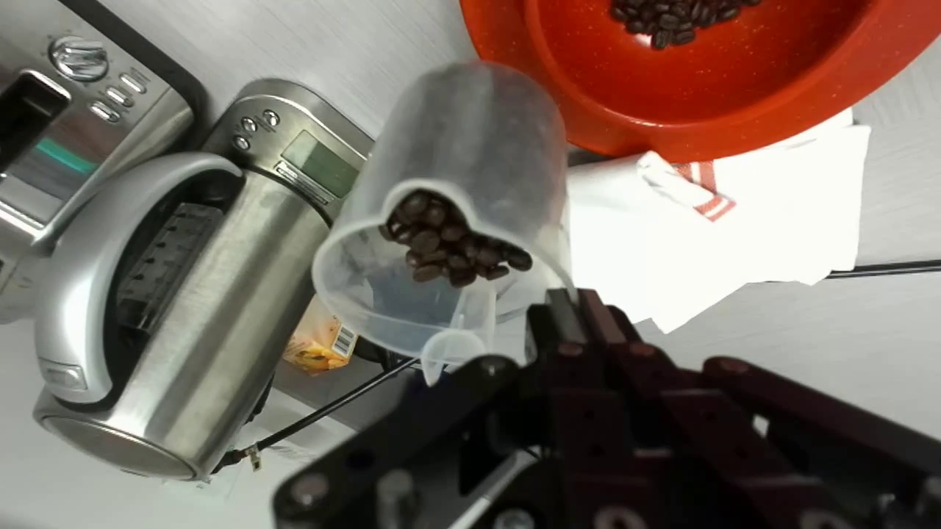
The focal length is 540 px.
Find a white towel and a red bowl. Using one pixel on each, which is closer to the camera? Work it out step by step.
White towel: at (691, 230), depth ≈ 42.7 cm
Red bowl: at (703, 100), depth ≈ 32.5 cm
Depths: 32.5 < 42.7
Answer: red bowl
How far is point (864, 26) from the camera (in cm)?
26.3
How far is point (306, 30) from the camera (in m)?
0.378
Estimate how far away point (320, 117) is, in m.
0.414
